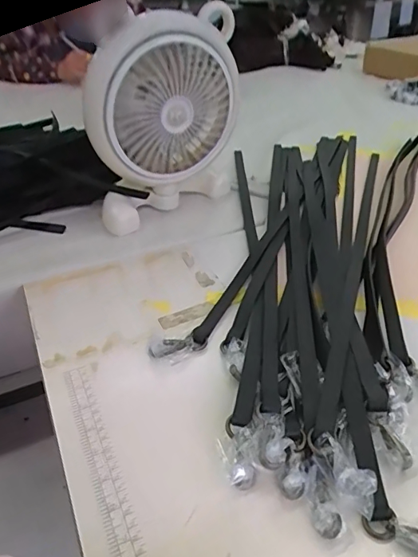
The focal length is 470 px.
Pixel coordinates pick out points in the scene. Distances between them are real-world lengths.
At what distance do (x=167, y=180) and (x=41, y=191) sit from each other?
19.7cm

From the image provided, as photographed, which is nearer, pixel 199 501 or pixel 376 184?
pixel 199 501

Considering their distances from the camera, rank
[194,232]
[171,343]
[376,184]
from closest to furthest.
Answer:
1. [171,343]
2. [194,232]
3. [376,184]

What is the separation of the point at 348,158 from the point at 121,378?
669 millimetres

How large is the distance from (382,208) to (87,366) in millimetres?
485

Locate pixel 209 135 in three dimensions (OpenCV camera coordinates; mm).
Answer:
(1, -227, 756)

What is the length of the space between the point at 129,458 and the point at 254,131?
33.06 inches

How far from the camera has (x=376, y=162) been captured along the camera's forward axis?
88.9 centimetres

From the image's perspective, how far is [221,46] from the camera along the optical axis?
655 millimetres

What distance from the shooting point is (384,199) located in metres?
0.733

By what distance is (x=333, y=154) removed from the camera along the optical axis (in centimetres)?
93.7

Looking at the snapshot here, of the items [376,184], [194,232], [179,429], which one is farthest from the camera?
[376,184]

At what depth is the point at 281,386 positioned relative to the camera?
41.3 centimetres

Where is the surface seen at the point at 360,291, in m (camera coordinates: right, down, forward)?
(0.165, 0.014, 0.513)

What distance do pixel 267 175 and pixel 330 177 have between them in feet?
0.359

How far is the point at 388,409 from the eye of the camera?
379mm

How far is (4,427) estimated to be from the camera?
728 mm

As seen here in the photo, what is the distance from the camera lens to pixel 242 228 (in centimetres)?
67.1

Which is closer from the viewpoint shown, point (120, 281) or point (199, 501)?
point (199, 501)

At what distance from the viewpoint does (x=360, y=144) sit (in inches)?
38.18

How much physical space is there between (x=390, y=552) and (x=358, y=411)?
10.2 centimetres

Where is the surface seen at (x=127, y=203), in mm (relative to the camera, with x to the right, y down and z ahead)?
(-117, -107, 684)

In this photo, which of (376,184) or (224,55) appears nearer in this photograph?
(224,55)
